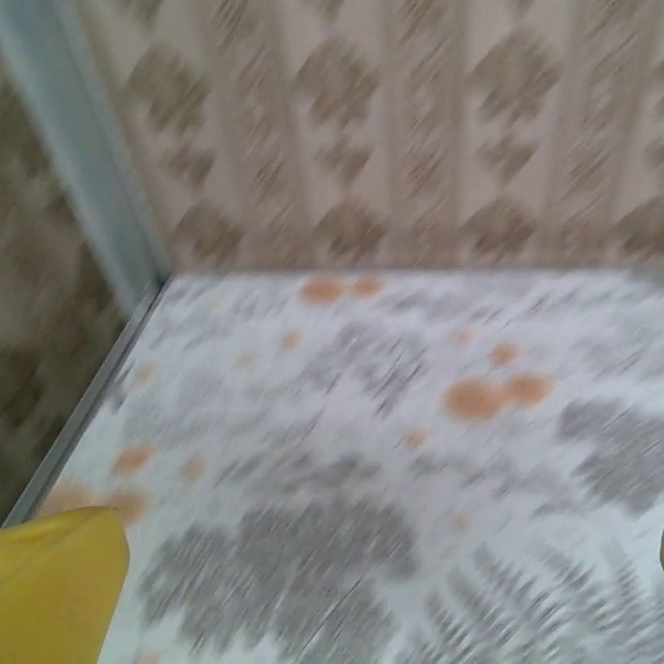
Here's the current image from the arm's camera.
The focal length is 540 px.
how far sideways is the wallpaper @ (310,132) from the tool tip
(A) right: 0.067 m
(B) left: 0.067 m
B
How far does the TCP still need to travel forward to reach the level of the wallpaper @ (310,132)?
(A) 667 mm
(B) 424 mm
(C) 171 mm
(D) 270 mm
B
